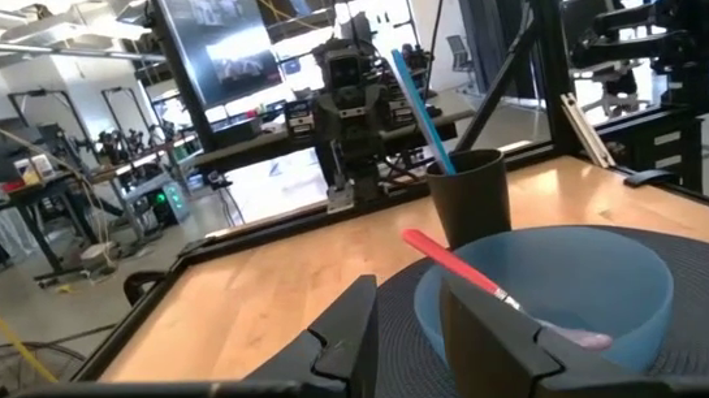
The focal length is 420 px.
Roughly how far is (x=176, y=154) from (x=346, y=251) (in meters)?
4.958

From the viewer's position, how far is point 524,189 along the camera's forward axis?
665 millimetres

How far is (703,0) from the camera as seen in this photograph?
2.171 ft

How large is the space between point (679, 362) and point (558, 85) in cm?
53.5

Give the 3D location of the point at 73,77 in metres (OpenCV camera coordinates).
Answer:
(-3.159, -1.366, 4.832)

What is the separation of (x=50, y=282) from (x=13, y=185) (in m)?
1.129

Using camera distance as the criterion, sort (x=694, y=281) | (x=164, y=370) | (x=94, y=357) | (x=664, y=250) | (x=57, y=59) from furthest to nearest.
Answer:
(x=57, y=59) > (x=94, y=357) > (x=164, y=370) > (x=664, y=250) > (x=694, y=281)

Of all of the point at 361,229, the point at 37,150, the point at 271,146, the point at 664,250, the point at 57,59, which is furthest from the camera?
the point at 57,59

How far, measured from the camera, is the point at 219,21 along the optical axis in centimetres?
134.4

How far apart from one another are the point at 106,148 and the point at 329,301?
15.783 feet

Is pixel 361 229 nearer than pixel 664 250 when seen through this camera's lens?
No

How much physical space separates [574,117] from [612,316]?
0.473 m

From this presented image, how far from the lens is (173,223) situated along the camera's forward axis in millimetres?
4851

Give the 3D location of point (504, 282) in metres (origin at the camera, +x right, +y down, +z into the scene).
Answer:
(0.135, 0.076, 0.374)

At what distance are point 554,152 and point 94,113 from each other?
18.008ft

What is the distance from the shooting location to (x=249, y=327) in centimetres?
51.6

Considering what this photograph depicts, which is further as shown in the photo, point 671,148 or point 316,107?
point 671,148

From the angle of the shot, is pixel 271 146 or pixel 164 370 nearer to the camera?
pixel 164 370

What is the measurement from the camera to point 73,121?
4.824 meters

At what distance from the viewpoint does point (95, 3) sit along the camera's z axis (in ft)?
15.426

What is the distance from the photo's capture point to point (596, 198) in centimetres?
55.7

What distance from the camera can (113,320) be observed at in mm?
2888

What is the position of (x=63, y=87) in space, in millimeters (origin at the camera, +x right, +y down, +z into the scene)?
(-3210, -1224, 4732)
